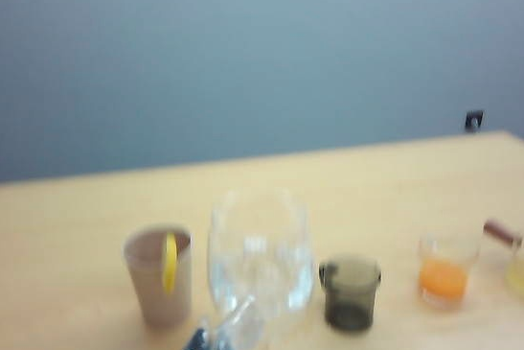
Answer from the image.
<question>Setting something down next to the orange-liquid cup near (x=444, y=270) but not between the tan paper cup near (x=159, y=272) and the orange-liquid cup near (x=444, y=270), which side of the orange-liquid cup near (x=444, y=270) should it go, right or left?</question>
<answer>right</answer>
<question>If this photo were printed on thin paper and viewed from the front, which side would the orange-liquid cup near (x=444, y=270) be on, right or left?</question>
<answer>right</answer>
